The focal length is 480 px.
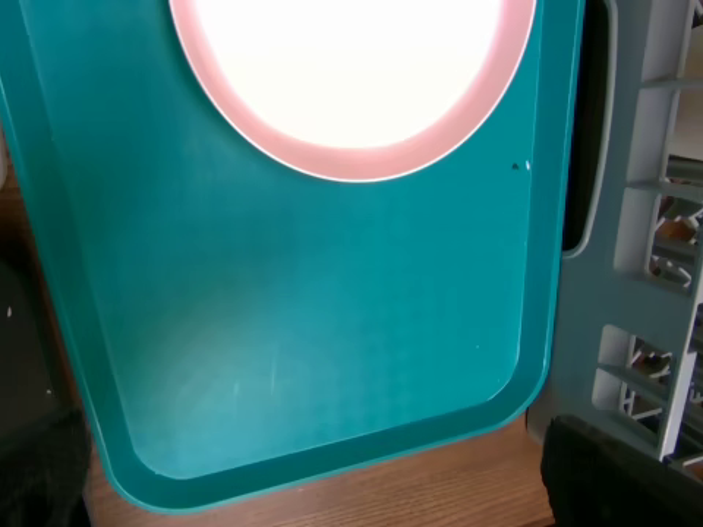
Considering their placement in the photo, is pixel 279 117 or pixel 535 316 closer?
pixel 279 117

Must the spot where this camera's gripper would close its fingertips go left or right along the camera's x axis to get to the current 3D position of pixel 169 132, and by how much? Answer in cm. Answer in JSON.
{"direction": "left", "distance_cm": 8.5}

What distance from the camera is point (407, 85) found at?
265 millimetres

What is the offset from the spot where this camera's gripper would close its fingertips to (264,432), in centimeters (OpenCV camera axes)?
(-4.9, 7.7, 21.2)

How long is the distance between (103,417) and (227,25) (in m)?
0.218

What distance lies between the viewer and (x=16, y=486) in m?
0.070

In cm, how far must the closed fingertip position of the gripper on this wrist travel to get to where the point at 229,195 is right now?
18.4

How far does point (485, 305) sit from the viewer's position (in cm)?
33.4

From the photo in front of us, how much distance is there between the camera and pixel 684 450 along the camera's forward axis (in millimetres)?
365

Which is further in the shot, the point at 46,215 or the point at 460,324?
the point at 460,324

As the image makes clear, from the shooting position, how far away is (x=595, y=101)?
0.284 metres

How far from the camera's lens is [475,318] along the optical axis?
33.5 cm

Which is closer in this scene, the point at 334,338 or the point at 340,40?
the point at 340,40

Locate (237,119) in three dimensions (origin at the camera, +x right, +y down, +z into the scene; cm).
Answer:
(-5.5, -7.0, 22.8)

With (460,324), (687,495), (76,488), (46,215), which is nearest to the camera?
(687,495)

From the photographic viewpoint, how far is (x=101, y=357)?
0.254 m

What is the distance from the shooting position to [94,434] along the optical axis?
9.95 inches

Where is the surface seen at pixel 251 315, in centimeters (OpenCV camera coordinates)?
(-6.0, 3.1, 27.9)

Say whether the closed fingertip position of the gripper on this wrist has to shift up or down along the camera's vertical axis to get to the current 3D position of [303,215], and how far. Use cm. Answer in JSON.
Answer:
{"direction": "up", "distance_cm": 6.1}

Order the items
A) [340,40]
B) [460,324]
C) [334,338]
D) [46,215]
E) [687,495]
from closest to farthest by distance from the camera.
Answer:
1. [687,495]
2. [46,215]
3. [340,40]
4. [334,338]
5. [460,324]

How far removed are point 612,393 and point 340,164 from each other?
0.737 feet

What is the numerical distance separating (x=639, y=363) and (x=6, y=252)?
1.174 feet

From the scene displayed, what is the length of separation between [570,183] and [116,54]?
270mm

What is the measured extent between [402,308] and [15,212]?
0.225 meters

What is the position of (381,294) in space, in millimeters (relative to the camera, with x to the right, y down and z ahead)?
(18, 20, 305)

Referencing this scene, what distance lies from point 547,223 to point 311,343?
17.2 cm

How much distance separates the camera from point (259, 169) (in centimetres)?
25.6
